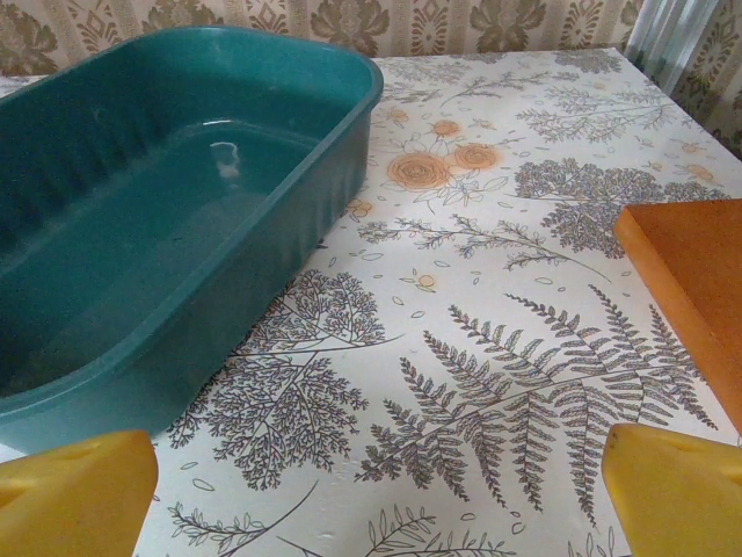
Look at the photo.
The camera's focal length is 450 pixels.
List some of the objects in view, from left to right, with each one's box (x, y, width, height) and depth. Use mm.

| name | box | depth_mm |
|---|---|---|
| green plastic basin | [0, 28, 383, 423] | 266 |
| white curtain | [625, 0, 94, 94] | 403 |

